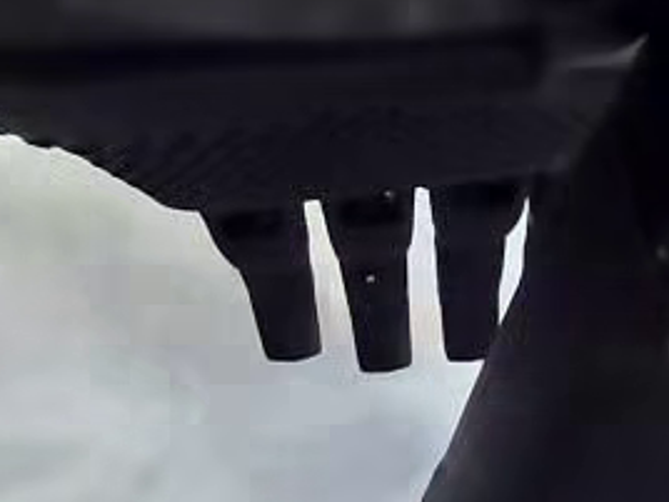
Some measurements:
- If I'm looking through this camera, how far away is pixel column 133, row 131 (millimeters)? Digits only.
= 74
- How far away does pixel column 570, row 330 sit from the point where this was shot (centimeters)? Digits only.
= 6.1
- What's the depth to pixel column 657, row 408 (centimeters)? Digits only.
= 5.7
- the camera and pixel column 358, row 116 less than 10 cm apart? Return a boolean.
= True
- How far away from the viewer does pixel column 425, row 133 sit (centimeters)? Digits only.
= 7.3
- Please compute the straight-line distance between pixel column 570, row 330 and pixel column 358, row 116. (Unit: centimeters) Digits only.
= 2.6
